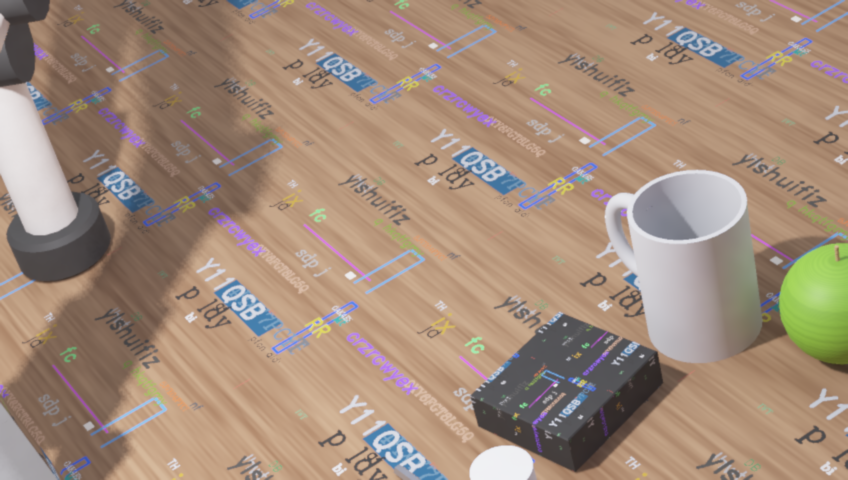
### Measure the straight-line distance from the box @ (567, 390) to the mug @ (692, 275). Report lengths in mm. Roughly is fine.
100 mm.

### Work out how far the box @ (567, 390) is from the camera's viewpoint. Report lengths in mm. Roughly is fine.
1051 mm.

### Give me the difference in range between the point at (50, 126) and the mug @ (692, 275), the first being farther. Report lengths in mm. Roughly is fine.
434 mm.

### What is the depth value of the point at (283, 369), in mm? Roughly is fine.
1166 mm.

